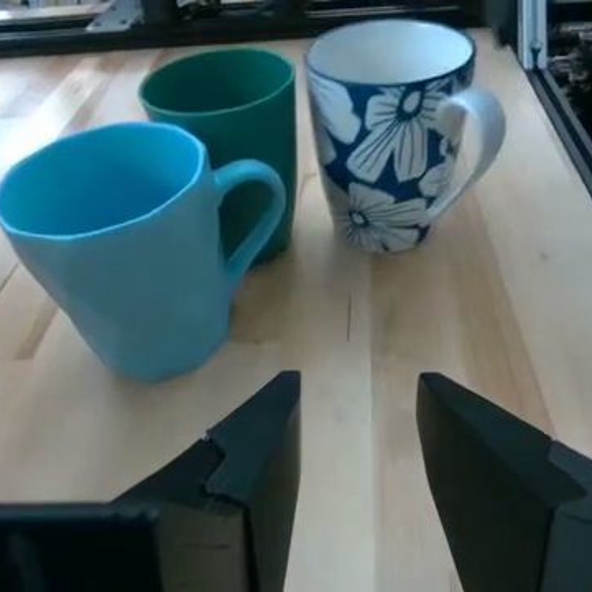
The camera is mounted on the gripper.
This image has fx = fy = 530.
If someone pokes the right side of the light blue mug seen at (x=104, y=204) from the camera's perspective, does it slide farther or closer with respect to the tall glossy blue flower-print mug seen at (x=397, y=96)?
Farther
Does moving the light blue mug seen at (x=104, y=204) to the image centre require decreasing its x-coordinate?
No
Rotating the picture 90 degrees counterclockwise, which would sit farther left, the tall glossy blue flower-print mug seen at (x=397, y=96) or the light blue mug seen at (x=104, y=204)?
The tall glossy blue flower-print mug
